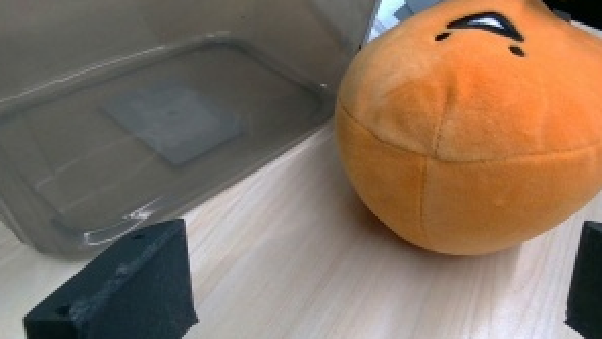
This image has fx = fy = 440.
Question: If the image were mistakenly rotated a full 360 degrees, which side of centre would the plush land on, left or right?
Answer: right

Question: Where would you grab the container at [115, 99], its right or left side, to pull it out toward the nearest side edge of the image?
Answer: left

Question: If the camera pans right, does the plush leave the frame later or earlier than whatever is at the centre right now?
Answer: later

